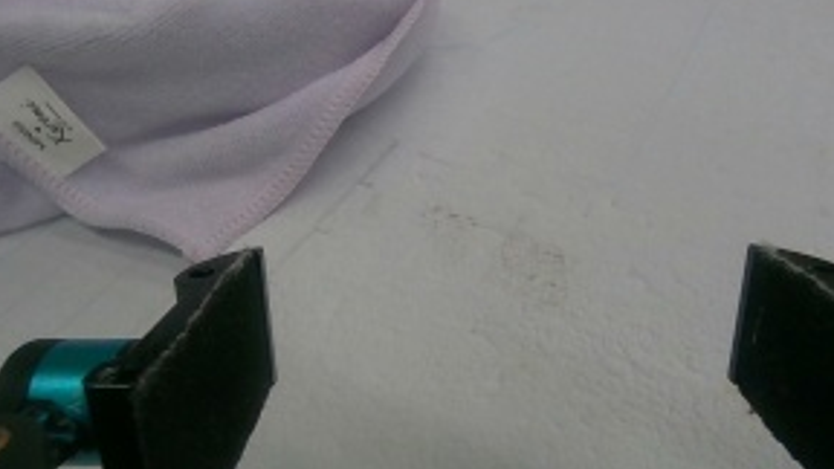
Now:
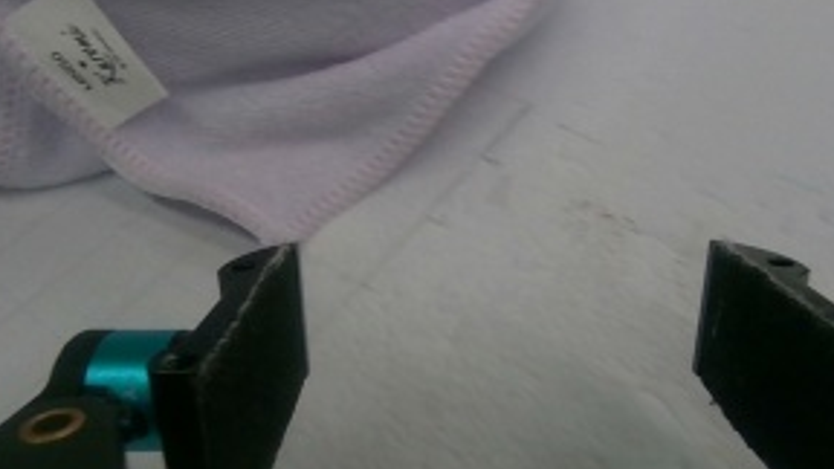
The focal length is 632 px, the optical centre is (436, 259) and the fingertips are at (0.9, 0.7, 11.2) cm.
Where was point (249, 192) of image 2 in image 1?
[174, 218]
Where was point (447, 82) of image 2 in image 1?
[323, 125]
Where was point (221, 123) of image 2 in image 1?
[150, 168]
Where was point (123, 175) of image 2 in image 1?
[72, 214]
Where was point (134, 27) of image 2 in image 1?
[78, 99]
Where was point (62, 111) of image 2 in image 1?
[21, 167]
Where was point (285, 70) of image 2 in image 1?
[197, 125]
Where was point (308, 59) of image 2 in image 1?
[214, 115]
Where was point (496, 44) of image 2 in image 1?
[357, 95]
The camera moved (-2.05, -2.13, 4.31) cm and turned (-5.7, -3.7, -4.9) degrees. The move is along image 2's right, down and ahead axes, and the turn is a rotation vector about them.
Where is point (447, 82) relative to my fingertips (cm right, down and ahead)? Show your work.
Match in image 1: (323, 125)
Lens distortion: small
Corrected for the turn = (323, 125) rotated by (5.7, 3.7, 4.9) degrees = (377, 52)
Disparity in x = 377 - 447 = -70 px
Pixels from centre = 377 - 436 = -59 px
Depth = (focal length * move right - pixels from centre * move ahead) / disparity = (632 * (-2.05) - (-59) * 4.31) / (-70) = (-1295.6 - (-254.29)) / (-70) = -1041.31 / (-70) = 14.9 cm
Right of the camera = (x - centre x) * depth / focal length = (447 - 436) * 14.9 / 632 = 0.3 cm
Down from the camera = (y - centre y) * depth / focal length = (82 - 259) * 14.9 / 632 = -4.2 cm
From the fingertips = (right, down, depth) - fingertips = (0.3, -4.2, 14.9) - (0.9, 0.7, 11.2) = (-0.6, -4.9, 3.7) cm
Between the fingers? no
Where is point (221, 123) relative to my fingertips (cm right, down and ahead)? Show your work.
Match in image 1: (150, 168)
Lens distortion: small
Corrected for the turn = (150, 168) rotated by (5.7, 3.7, 4.9) degrees = (204, 84)
Disparity in y = 84 - 123 = -39 px
Pixels from centre = 84 - 259 = -175 px
Depth = (focal length * move down - pixels from centre * move ahead) / disparity = (632 * (-2.13) - (-175) * 4.31) / (-39) = (-1346.16 - (-754.25)) / (-39) = -591.91 / (-39) = 15.2 cm
Right of the camera = (x - centre x) * depth / focal length = (221 - 436) * 15.2 / 632 = -5.2 cm
Down from the camera = (y - centre y) * depth / focal length = (123 - 259) * 15.2 / 632 = -3.3 cm
From the fingertips = (right, down, depth) - fingertips = (-5.2, -3.3, 15.2) - (0.9, 0.7, 11.2) = (-6.1, -4.0, 4.0) cm
Between the fingers? no
